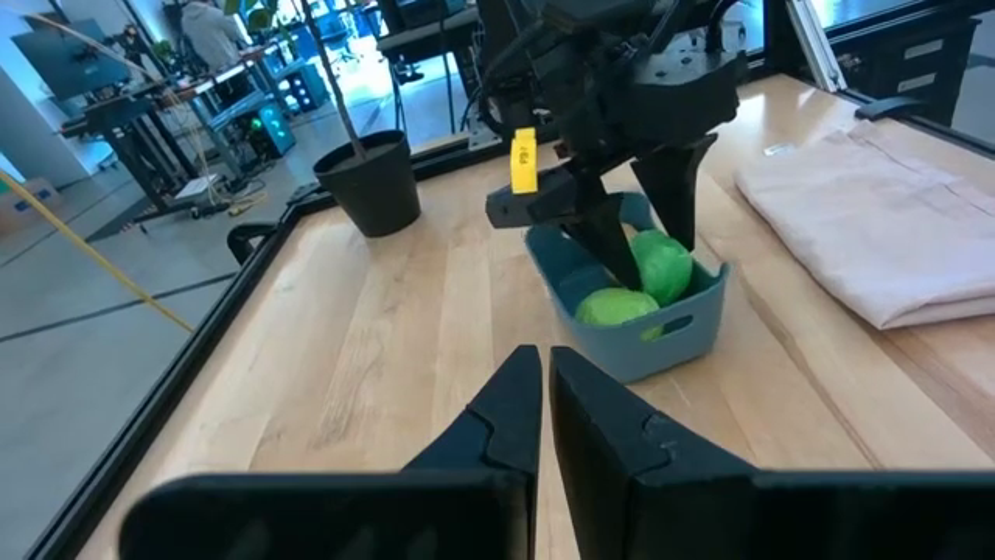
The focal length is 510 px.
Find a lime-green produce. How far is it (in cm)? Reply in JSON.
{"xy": [664, 262], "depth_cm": 33.3}
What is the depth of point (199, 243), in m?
3.626
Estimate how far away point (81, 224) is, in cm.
442.8
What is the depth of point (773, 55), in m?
0.683
